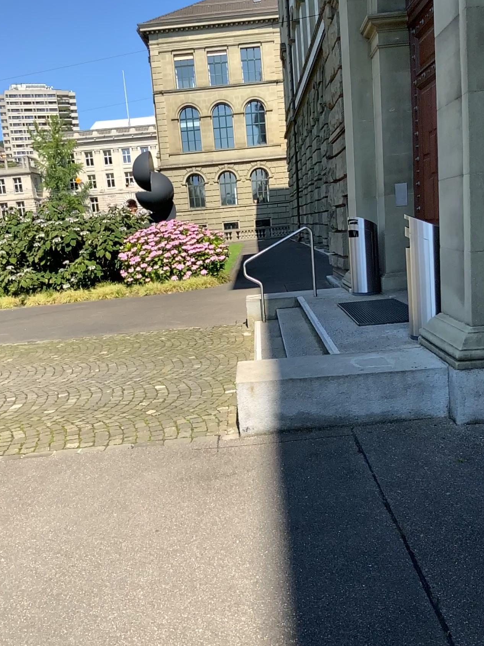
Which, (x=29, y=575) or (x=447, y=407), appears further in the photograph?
(x=447, y=407)

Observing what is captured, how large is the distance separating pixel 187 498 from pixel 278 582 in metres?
1.00

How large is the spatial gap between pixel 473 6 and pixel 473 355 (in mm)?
2297

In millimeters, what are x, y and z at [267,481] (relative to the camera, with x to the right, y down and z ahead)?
(150, 936, 3590)

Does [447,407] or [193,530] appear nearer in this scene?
[193,530]

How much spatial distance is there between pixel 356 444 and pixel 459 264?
147 centimetres

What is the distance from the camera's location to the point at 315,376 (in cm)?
433

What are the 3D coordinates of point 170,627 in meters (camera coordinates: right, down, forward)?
(-0.28, 1.20, 2.39)

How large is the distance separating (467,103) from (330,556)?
9.89 feet

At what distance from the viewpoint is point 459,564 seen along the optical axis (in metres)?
2.60

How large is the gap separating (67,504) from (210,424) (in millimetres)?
1582

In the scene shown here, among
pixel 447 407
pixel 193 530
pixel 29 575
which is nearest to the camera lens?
pixel 29 575

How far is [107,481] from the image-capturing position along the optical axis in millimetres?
3808

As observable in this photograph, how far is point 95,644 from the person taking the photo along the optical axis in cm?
233

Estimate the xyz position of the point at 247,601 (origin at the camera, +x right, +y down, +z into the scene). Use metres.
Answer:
(0.02, 1.15, 2.50)

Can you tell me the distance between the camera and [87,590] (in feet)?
8.80

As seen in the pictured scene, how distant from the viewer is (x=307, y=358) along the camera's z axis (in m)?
4.60

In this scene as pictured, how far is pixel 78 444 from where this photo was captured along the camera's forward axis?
4.75m

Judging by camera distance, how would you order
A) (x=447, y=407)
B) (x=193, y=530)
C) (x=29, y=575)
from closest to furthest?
(x=29, y=575) → (x=193, y=530) → (x=447, y=407)

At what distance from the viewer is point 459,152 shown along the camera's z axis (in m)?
4.22

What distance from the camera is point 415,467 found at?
11.6ft

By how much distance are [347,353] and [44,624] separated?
3.04m
